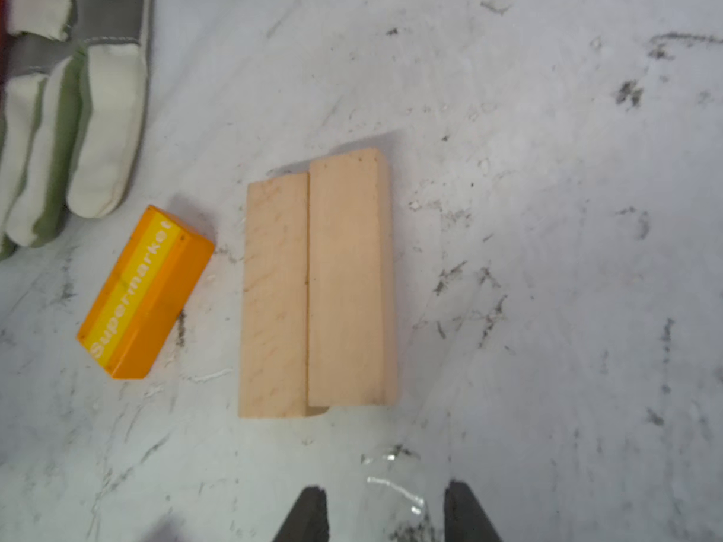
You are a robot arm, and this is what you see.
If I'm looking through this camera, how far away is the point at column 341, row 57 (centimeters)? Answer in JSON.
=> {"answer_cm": 16.0}
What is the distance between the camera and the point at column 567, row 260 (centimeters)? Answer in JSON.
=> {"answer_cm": 11.4}
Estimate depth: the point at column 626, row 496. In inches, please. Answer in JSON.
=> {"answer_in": 3.8}
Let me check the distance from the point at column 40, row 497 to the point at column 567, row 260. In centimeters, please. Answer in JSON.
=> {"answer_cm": 22.1}
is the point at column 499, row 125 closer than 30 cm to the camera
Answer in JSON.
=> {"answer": true}
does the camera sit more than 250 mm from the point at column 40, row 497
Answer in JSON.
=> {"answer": false}
